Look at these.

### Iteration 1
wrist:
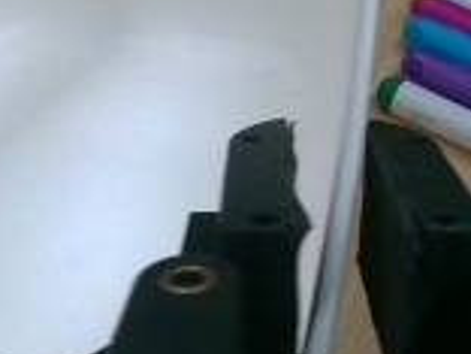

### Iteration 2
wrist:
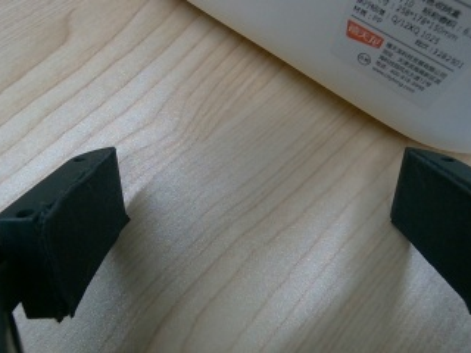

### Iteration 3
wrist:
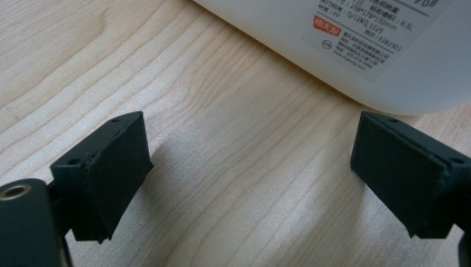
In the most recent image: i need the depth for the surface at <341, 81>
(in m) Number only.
0.095

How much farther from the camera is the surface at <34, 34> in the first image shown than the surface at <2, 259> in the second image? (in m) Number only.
0.232

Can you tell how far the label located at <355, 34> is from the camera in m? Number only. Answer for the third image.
0.073

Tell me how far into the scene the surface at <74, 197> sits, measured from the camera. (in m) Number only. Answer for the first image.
0.253

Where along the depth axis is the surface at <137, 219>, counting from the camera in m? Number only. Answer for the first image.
0.246

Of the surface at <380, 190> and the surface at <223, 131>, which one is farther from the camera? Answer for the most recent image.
surface at <223, 131>

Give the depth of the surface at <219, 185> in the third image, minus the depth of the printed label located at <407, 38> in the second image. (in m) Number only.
0.024

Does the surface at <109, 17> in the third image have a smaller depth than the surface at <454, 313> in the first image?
No

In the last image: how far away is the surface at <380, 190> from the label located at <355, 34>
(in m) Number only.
0.050

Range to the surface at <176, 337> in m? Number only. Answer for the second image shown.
0.086

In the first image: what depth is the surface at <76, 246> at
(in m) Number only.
0.241

